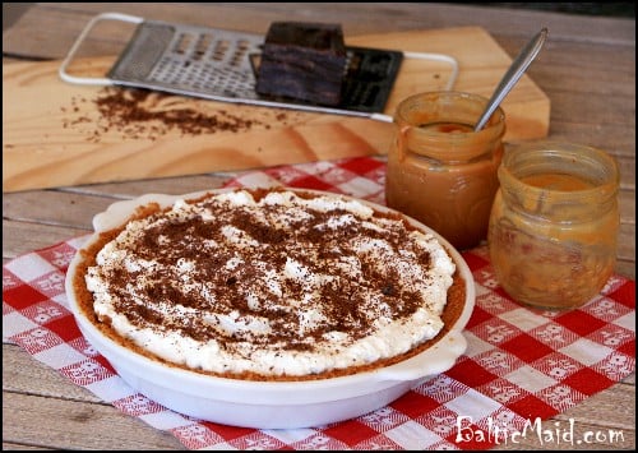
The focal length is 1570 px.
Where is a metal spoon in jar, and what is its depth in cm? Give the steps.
Location: (513, 75)
Edge pixels: (475, 130), (546, 28)
Size in the image = sqrt((546 - 475)^2 + (130 - 28)^2) = 124 px
Physical size ≈ 8.3 cm
Distance = focal length * physical size / size in the image = 1570 * 8.3 / 124 = 105.1 cm
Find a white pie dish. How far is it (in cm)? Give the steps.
Location: (269, 396)
Edge pixels: (82, 331), (445, 369)
Size in the image = sqrt((445 - 82)^2 + (369 - 331)^2) = 365 px
Physical size ≈ 20.9 cm
Distance = focal length * physical size / size in the image = 1570 * 20.9 / 365 = 89.9 cm
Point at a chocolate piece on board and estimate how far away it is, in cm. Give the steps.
Location: (303, 63)
Edge pixels: (262, 58), (345, 66)
Size in the image = sqrt((345 - 262)^2 + (66 - 58)^2) = 83 px
Physical size ≈ 6.6 cm
Distance = focal length * physical size / size in the image = 1570 * 6.6 / 83 = 124.8 cm
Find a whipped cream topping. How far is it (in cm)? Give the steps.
Location: (272, 283)
Edge pixels: (86, 281), (451, 283)
Size in the image = sqrt((451 - 86)^2 + (283 - 281)^2) = 365 px
Physical size ≈ 22.5 cm
Distance = focal length * physical size / size in the image = 1570 * 22.5 / 365 = 96.8 cm
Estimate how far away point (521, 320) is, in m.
1.022
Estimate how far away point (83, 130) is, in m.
1.207
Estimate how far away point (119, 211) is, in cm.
105.4
